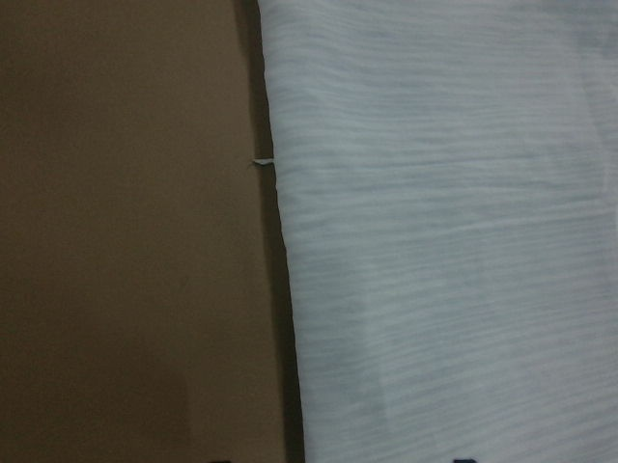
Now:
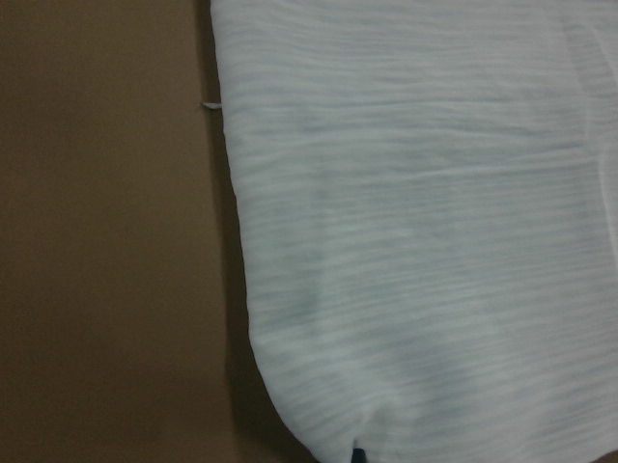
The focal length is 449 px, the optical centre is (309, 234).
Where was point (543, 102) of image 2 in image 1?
[565, 157]
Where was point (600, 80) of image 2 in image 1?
[617, 134]
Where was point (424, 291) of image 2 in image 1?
[457, 338]
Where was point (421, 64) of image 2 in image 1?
[455, 124]
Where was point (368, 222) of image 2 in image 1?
[407, 274]
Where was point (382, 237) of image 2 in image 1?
[420, 288]
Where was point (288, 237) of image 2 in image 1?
[337, 291]
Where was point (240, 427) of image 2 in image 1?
out of view
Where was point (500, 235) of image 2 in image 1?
[526, 284]
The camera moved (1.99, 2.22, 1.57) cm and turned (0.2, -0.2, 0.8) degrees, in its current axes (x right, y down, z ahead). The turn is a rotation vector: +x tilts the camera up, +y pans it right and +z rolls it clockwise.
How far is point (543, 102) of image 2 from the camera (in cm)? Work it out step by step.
Same point in image 1: (565, 157)
Lens distortion: small
Corrected for the turn = (565, 157) rotated by (-0.2, 0.2, -0.8) degrees = (566, 155)
Shift in y = 155 − 102 = 53 px
Pixels from centre = 155 − 234 = -79 px
Depth = (focal length × move down − pixels from centre × move ahead) / shift = (449 × 2.22 − (-79) × 1.57) / 53 = (996.78 − (-124.03)) / 53 = 1120.81 / 53 = 21.1 cm
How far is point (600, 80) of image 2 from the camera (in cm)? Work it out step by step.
Same point in image 1: (617, 134)
Lens distortion: small
Corrected for the turn = (617, 134) rotated by (-0.2, 0.2, -0.8) degrees = (618, 131)
Shift in y = 131 − 80 = 51 px
Pixels from centre = 131 − 234 = -103 px
Depth = (focal length × move down − pixels from centre × move ahead) / shift = (449 × 2.22 − (-103) × 1.57) / 51 = (996.78 − (-161.71)) / 51 = 1158.49 / 51 = 22.7 cm
